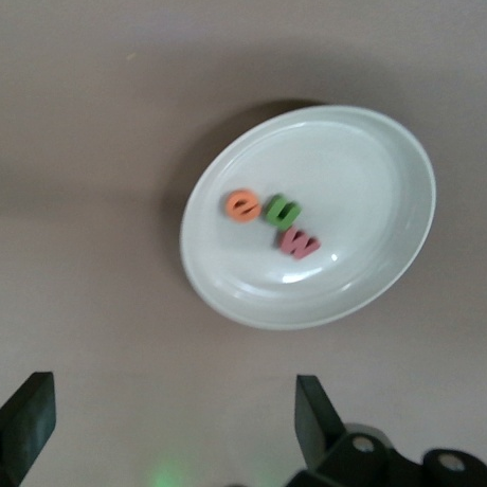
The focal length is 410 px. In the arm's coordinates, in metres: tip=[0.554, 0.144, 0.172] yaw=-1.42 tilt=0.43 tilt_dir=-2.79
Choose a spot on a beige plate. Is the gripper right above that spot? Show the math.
Beige plate: pixel (373, 168)
Where the gripper would land: (167, 195)
Gap right in the image ≈ 0.157 m
Gap up in the image ≈ 0.018 m
Image right, in the arm's axes = (cos(yaw), sin(yaw)) = (cos(-1.42), sin(-1.42)) = (0.150, -0.989)
Image up, in the arm's axes = (-sin(yaw), cos(yaw)) = (0.989, 0.150)
Move = gap right × image right + gap up × image up = 0.157 × (0.150, -0.989) + 0.018 × (0.989, 0.150) = (0.041, -0.153) m
Goal = tip + move = (0.554, 0.144) + (0.041, -0.153) = (0.595, -0.009) m
Distance to move = √(0.041² + (-0.153)²) = 0.158 m
Lined up (within 0.02 m)? 0.158 ≥ 0.02, so no
